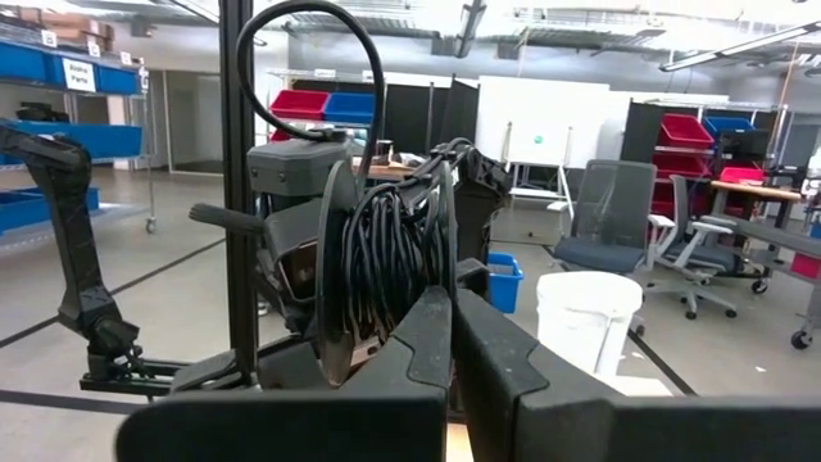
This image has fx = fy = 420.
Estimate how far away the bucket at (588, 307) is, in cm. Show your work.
Real span ≈ 39.8 cm
Edge pixels: (538, 299), (626, 332)
Apparent span = √((626 - 538)² + (332 - 299)²) = 94 px
Distance = focal length × real span / apparent span = 420 × 39.8 / 94 = 177.8 cm
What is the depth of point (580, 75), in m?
5.368
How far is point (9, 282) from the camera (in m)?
2.923
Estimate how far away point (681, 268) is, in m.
3.185
